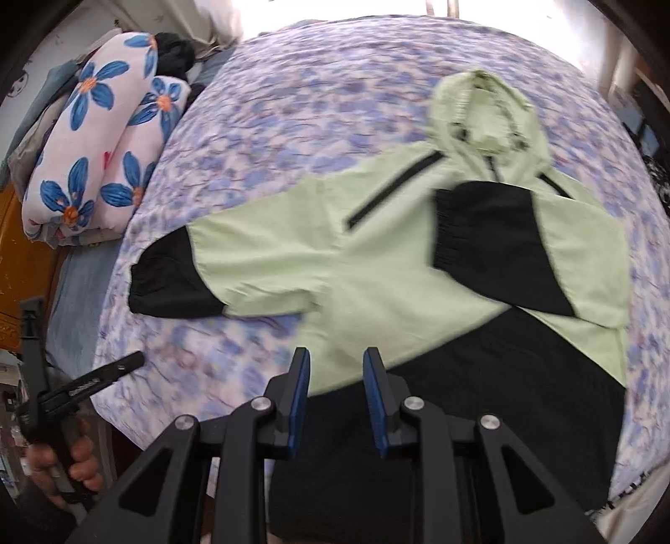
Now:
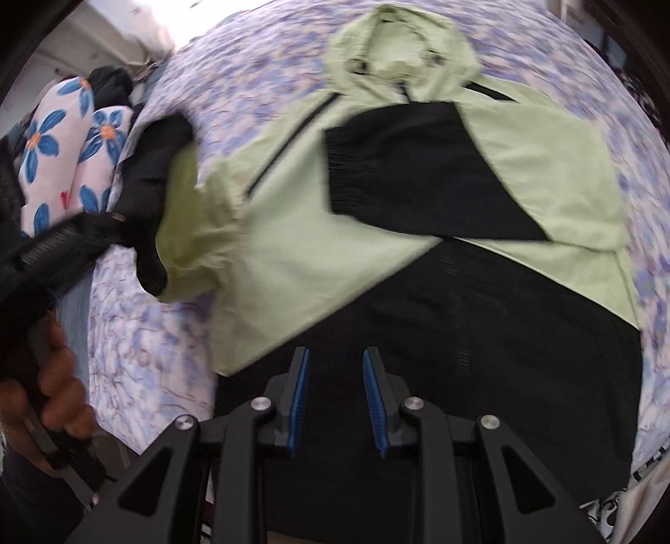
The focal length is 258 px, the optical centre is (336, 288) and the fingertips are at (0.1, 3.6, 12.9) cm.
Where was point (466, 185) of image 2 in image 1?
[529, 265]
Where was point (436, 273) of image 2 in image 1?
[503, 331]
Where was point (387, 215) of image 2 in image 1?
[473, 278]
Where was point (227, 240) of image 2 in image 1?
[326, 265]
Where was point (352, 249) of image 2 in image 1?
[445, 301]
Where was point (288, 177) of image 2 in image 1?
[395, 222]
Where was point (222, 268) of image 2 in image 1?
[320, 291]
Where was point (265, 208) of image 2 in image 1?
[369, 244]
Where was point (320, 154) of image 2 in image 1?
[429, 210]
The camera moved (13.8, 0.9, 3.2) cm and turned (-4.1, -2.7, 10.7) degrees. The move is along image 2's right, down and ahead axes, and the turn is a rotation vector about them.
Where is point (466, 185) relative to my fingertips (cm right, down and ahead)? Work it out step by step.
Same point in image 1: (529, 265)
Lens distortion: too large to triangulate
Depth ≈ 24.0 cm
Right of the camera ≈ 14.3 cm
Down from the camera ≈ -11.3 cm
Offset = (right, down, depth) - fingertips = (14.3, -11.3, 24.0) - (0.1, 3.6, 12.9) = (14.2, -14.9, 11.1) cm
Would the fingertips close on that exact spot? no
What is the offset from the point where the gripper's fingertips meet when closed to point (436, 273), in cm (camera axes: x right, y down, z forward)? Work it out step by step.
Same point in image 1: (503, 331)
Lens distortion: too large to triangulate
Depth ≈ 24.3 cm
Right of the camera ≈ 10.1 cm
Down from the camera ≈ -1.5 cm
Offset = (right, down, depth) - fingertips = (10.1, -1.5, 24.3) - (0.1, 3.6, 12.9) = (10.0, -5.1, 11.4) cm
Would the fingertips close on that exact spot? no
